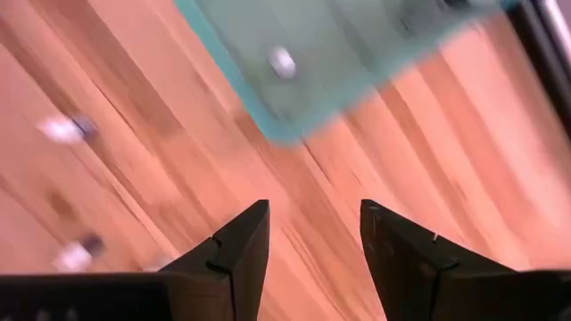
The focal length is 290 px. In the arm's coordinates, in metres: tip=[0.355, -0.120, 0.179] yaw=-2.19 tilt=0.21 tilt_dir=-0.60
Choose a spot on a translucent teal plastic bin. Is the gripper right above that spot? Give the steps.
Translucent teal plastic bin: at (350, 40)
Going straight down, the gripper lands at: (300, 152)
Gap right in the image: about 0.046 m
Gap up in the image: about 0.109 m
Image right, in the arm's axes = (cos(yaw), sin(yaw)) = (cos(-2.19), sin(-2.19)) = (-0.580, -0.814)
Image up, in the arm's axes = (-sin(yaw), cos(yaw)) = (0.814, -0.580)
Move = gap right * image right + gap up * image up = 0.046 * (-0.580, -0.814) + 0.109 * (0.814, -0.580) = (0.062, -0.101) m
New position = tip + move = (0.355, -0.120) + (0.062, -0.101) = (0.417, -0.221) m
Length of the move = sqrt(0.062^2 + (-0.101)^2) = 0.119 m
Lined up (within 0.02 m)? 0.119 >= 0.02, so no
